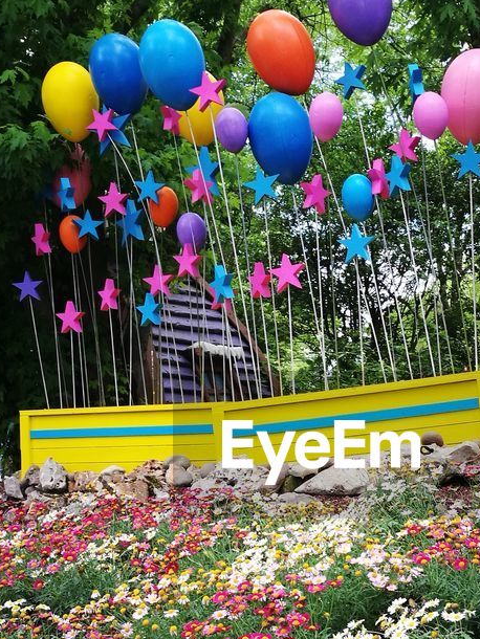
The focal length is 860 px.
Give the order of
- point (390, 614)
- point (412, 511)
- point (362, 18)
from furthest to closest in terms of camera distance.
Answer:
1. point (362, 18)
2. point (412, 511)
3. point (390, 614)

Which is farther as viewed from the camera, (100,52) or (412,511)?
(100,52)

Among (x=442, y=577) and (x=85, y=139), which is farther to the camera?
(x=85, y=139)

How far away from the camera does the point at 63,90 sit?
8.00 m

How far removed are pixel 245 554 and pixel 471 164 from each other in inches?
166

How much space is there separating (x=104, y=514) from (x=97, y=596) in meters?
1.81

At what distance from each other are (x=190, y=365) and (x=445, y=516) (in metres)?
7.78

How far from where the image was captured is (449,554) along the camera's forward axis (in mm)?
3764

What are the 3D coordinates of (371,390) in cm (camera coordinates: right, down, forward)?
(107, 57, 691)

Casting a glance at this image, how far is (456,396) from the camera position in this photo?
21.7 feet

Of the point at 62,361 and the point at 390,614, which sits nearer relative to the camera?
the point at 390,614

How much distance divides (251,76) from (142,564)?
44.7 feet

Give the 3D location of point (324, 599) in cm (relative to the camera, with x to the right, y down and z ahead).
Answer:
(36, 120, 356)

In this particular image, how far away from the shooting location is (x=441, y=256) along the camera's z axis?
16142mm

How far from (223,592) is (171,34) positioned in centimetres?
488

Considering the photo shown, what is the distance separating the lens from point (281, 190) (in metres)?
17.1

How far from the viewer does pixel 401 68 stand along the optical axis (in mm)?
10828

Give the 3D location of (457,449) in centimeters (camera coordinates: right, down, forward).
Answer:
(164, 98, 633)

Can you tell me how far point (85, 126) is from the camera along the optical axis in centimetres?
820

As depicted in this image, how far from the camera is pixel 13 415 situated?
32.5 ft

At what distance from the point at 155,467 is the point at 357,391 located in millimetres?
2062

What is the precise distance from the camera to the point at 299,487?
6624 millimetres

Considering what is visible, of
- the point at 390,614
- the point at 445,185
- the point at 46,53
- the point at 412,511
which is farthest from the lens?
the point at 445,185
